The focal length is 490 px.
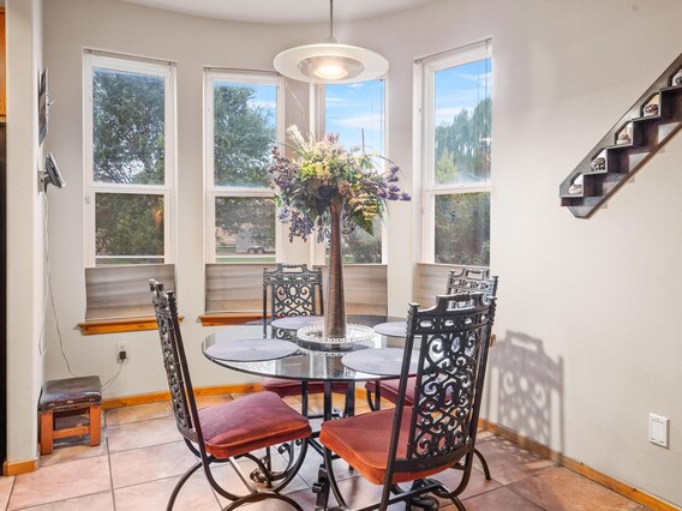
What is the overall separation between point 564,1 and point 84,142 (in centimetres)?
323

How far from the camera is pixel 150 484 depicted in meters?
2.55

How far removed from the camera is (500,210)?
3105 mm

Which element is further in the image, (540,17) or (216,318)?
(216,318)

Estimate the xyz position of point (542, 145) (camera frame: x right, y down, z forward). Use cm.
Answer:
(115, -63, 282)

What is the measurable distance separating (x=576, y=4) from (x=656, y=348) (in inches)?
71.2

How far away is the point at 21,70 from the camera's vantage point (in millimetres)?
2572

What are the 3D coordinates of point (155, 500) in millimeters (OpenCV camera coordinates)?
(-889, 1177, 2385)

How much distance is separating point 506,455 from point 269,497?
1.47 m

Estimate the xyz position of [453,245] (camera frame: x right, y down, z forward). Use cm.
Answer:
(82, -7, 359)

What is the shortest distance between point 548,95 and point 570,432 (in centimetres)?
187

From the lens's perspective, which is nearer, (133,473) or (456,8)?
(133,473)

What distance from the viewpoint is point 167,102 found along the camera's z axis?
3819 mm

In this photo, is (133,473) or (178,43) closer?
(133,473)

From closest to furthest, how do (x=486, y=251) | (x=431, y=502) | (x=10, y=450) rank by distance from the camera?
1. (x=431, y=502)
2. (x=10, y=450)
3. (x=486, y=251)

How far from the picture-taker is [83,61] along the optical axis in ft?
11.6

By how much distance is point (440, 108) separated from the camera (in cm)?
367

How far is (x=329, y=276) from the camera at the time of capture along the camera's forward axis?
2.50m

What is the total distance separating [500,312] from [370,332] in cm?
98

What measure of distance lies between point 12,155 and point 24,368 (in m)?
1.12

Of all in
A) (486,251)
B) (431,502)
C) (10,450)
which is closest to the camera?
(431,502)

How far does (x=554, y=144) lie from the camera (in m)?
2.75

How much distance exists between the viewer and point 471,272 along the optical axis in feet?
10.6
